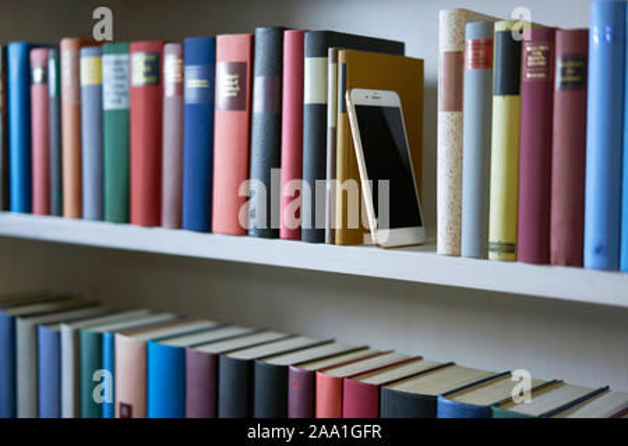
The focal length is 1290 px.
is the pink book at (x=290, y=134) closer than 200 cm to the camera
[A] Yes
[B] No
[A]
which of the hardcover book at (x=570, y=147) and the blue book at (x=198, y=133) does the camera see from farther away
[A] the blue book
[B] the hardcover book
[A]
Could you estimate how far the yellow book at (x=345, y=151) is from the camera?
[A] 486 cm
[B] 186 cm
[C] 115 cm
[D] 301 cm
[C]
